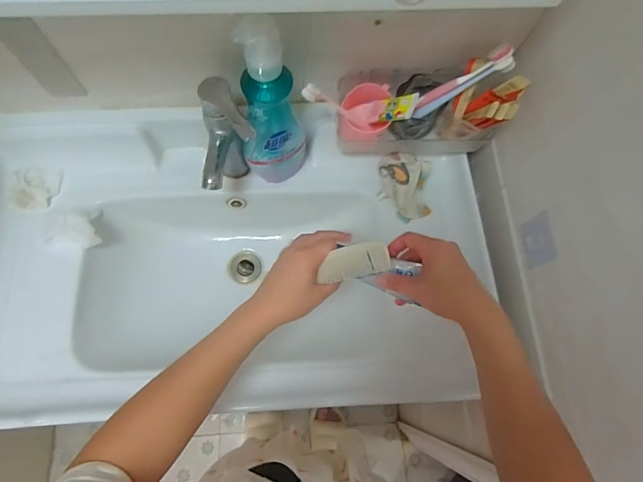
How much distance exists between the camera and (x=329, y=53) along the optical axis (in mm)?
574

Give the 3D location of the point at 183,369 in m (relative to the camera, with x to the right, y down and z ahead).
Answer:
(-0.143, 0.133, 0.399)

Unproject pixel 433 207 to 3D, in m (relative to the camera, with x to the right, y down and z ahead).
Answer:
(0.192, -0.059, 0.686)

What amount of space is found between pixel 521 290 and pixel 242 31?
520 millimetres

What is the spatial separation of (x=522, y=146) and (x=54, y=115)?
0.761 metres

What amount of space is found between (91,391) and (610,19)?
0.809 meters

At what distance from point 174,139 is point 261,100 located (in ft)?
0.867

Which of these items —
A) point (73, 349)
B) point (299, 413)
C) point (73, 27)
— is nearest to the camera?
point (73, 27)

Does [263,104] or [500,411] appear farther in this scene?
[263,104]

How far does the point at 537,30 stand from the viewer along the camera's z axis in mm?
542

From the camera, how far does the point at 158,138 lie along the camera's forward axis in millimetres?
680

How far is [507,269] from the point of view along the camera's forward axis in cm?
64.2

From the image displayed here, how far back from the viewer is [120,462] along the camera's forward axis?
1.149 feet

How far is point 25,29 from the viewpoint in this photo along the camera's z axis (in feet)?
1.597

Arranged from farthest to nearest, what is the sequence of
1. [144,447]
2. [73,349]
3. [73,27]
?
1. [73,349]
2. [73,27]
3. [144,447]

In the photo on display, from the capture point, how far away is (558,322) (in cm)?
51.5

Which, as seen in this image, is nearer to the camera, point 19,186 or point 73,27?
point 73,27

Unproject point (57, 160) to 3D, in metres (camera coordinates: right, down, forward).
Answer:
(-0.460, -0.140, 0.667)

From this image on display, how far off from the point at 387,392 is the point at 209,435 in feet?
3.098

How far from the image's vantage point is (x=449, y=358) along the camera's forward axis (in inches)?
21.55

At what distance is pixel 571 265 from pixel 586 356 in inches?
4.20

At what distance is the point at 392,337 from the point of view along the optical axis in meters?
0.584

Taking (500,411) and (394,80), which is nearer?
(500,411)
